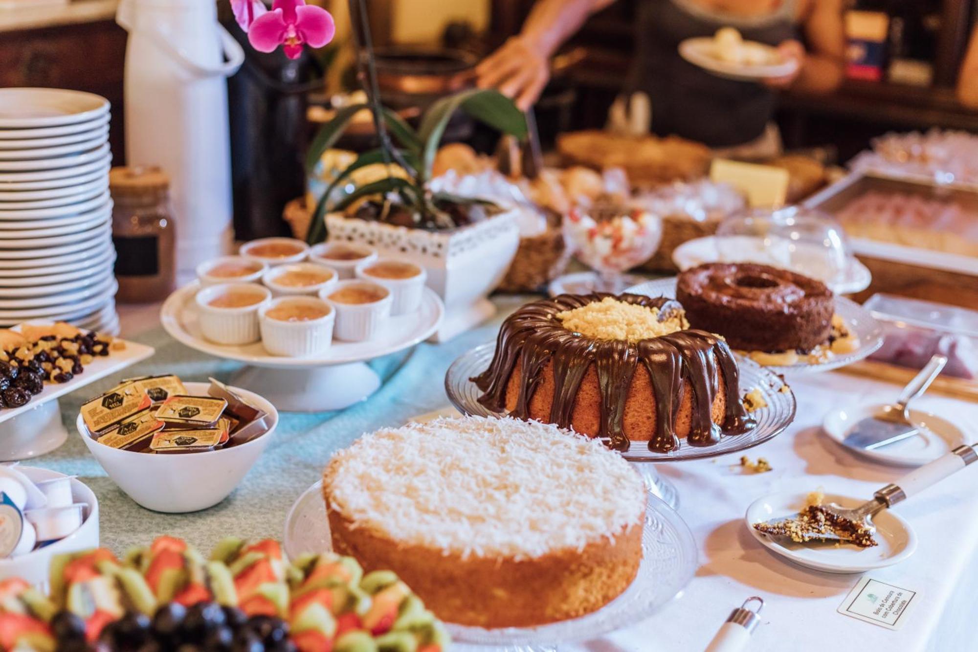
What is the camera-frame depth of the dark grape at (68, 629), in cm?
67.5
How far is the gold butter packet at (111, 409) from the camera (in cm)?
119.7
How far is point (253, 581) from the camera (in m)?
0.76
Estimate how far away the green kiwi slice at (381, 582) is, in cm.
79.0
